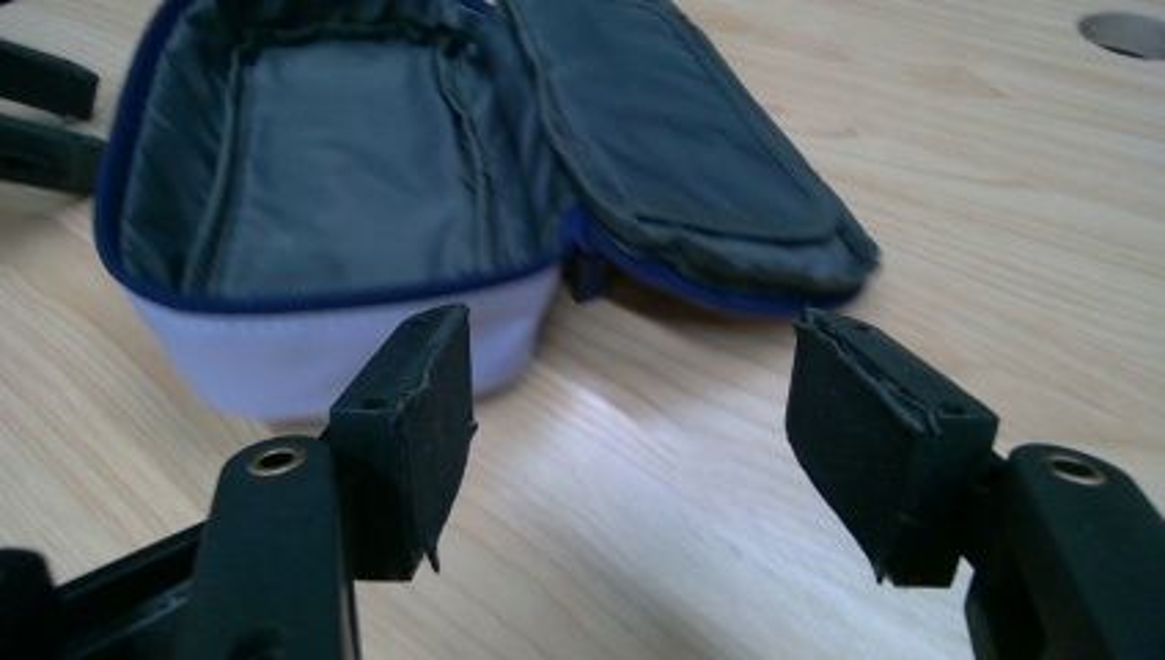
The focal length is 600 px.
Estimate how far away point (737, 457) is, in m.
0.16
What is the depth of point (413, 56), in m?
0.27
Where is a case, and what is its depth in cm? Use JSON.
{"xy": [342, 207], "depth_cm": 21.0}
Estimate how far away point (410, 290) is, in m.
0.14
